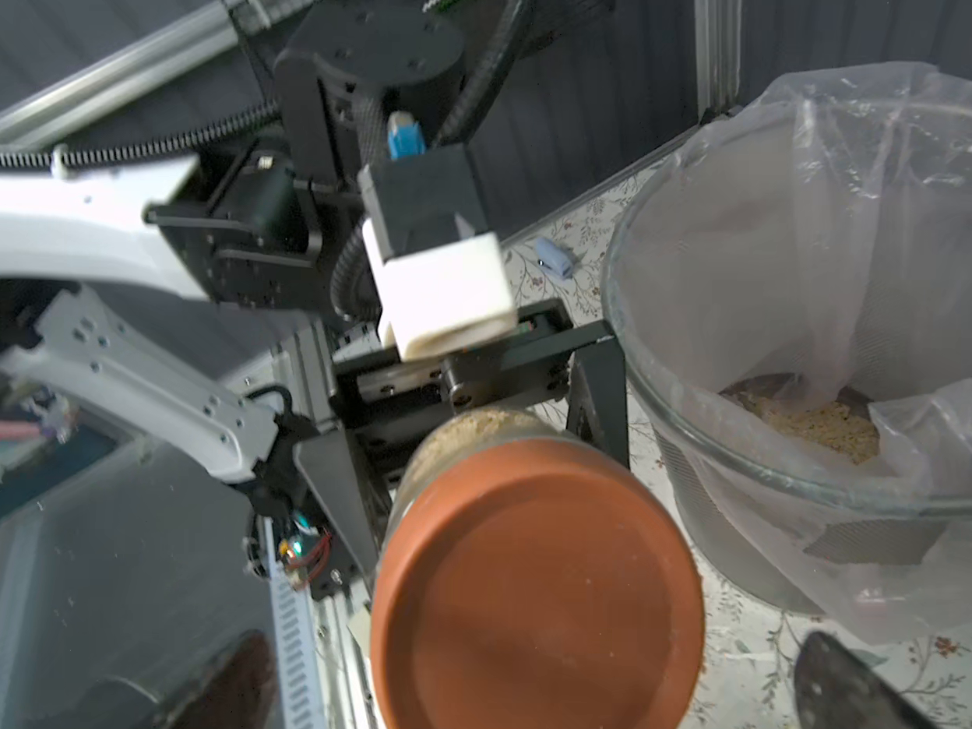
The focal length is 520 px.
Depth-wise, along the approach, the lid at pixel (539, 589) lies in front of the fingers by 2 centimetres.
